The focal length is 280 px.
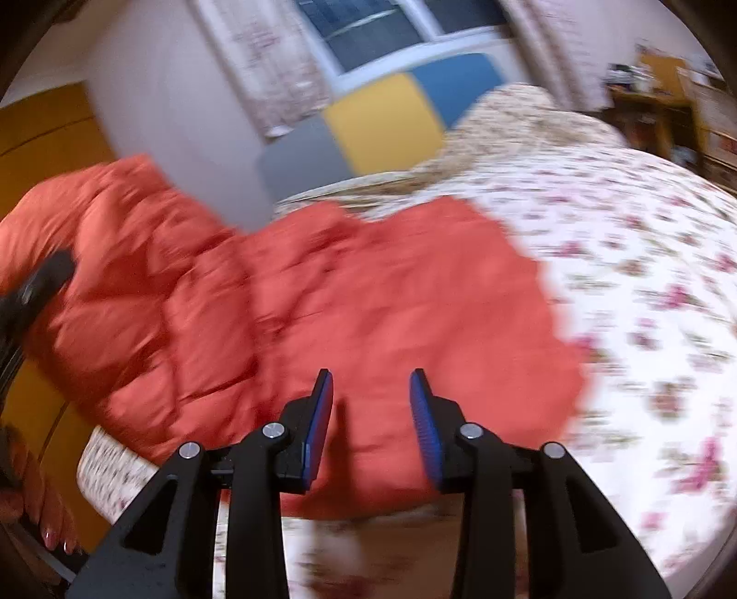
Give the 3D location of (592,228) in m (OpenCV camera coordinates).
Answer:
(0.225, -0.080, 0.213)

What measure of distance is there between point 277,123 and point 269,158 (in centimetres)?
23.6

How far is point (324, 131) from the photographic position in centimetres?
94.4

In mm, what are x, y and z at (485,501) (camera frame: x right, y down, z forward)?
(27, 44, 50)

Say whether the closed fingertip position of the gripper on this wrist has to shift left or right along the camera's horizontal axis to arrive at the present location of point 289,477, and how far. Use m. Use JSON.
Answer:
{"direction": "left", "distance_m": 0.021}

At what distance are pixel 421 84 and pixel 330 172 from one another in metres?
0.517

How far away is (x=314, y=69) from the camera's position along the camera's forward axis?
91.3cm

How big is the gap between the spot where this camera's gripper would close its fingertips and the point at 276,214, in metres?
1.108

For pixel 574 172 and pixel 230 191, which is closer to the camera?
pixel 574 172

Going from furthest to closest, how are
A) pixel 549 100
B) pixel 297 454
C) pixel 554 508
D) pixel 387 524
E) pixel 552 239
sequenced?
1. pixel 549 100
2. pixel 552 239
3. pixel 387 524
4. pixel 297 454
5. pixel 554 508

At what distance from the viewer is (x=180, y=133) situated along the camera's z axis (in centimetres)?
113.0

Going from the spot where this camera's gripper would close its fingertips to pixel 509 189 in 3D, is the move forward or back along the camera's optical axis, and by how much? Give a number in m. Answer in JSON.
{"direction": "forward", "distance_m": 0.218}

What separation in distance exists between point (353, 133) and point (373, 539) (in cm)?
113.1

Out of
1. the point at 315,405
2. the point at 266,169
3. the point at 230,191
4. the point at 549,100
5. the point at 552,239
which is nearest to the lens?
the point at 315,405

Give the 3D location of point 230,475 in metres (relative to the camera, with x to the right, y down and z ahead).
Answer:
(-0.039, 0.047, 0.064)

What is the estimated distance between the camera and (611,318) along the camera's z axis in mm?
144

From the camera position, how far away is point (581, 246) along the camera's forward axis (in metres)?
0.207

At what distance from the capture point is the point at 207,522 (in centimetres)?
4.9

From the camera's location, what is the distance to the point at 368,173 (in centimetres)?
97.9

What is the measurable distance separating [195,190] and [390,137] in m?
1.196

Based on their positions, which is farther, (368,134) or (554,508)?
(368,134)

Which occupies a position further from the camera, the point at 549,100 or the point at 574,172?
the point at 549,100

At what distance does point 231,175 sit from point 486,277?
1.578 metres

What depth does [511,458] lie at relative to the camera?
66 millimetres

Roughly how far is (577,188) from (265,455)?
1.366 feet

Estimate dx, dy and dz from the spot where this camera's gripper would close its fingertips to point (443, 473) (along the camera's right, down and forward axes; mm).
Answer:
(19, 7, -65)

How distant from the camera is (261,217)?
4.822ft
